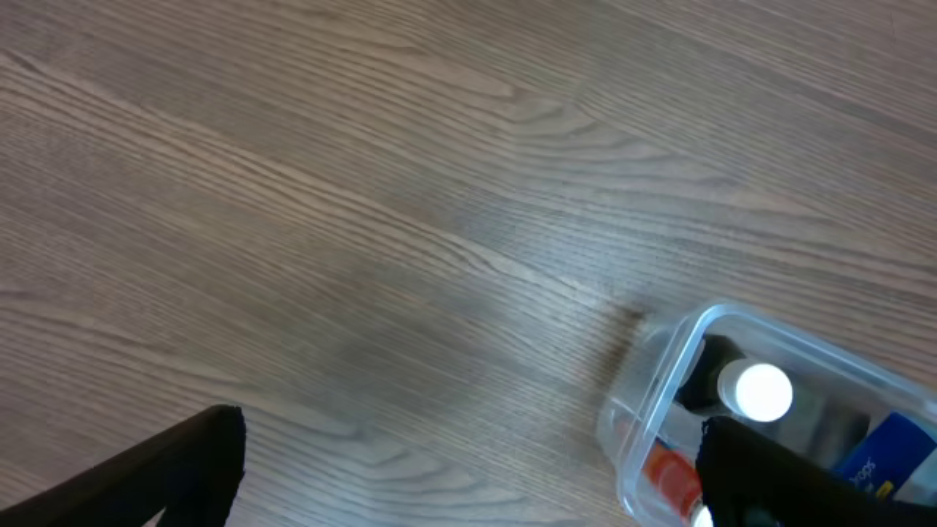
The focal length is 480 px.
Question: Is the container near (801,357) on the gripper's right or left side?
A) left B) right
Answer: B

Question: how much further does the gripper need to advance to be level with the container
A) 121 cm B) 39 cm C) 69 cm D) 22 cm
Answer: D

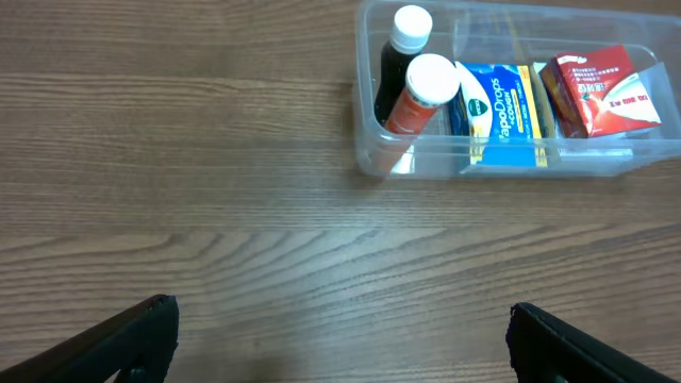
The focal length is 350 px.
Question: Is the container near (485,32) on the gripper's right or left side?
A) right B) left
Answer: A

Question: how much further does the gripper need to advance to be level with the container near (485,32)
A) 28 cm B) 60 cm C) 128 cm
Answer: A

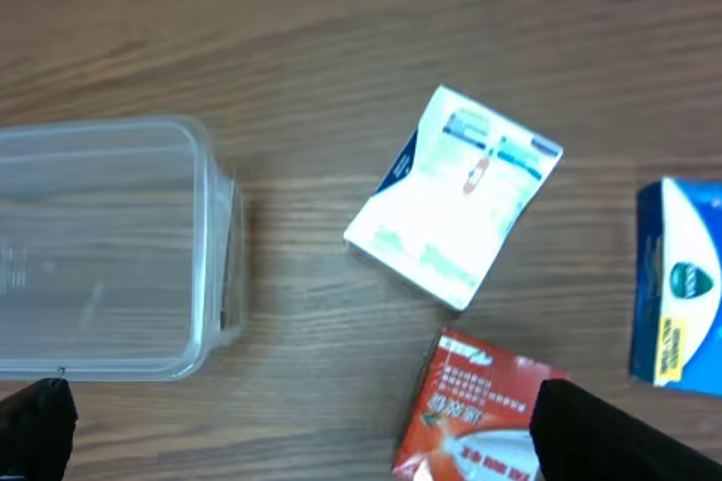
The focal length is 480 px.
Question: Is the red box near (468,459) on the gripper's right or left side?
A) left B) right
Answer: B

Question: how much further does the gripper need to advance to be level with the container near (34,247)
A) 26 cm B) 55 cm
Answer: A

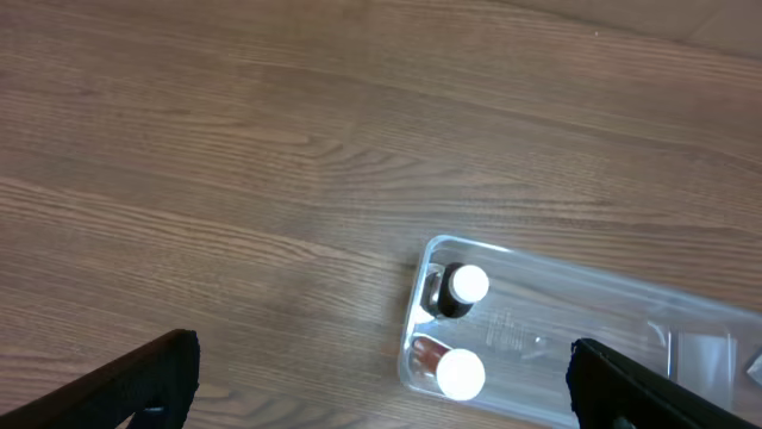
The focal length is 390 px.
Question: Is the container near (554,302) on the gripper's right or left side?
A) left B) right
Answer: B

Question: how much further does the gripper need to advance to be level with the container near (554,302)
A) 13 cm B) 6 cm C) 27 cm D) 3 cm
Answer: C

